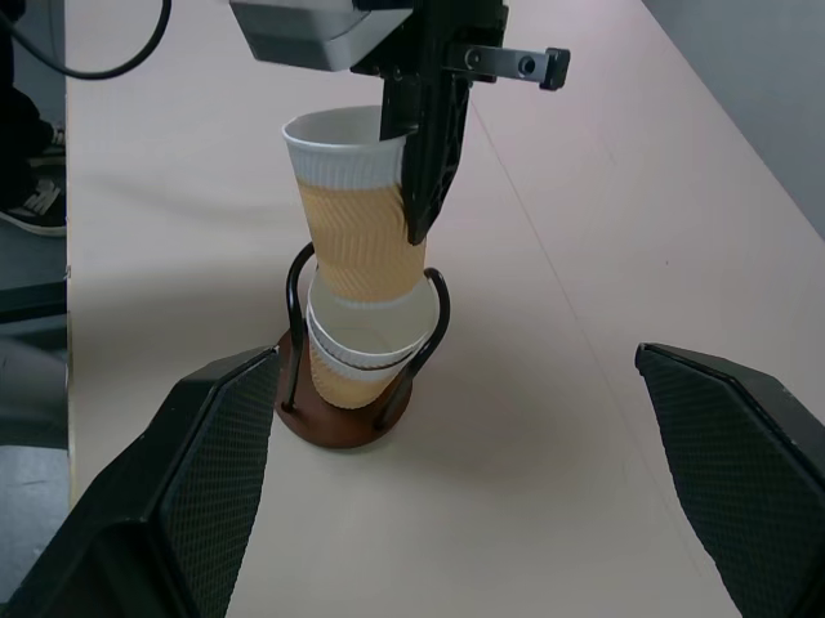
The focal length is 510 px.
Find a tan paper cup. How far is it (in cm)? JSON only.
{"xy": [348, 170], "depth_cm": 21.2}
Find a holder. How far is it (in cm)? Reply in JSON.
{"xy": [328, 425], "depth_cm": 34.5}
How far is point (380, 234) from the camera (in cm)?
23.7
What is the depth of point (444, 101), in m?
0.195
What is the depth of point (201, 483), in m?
0.065
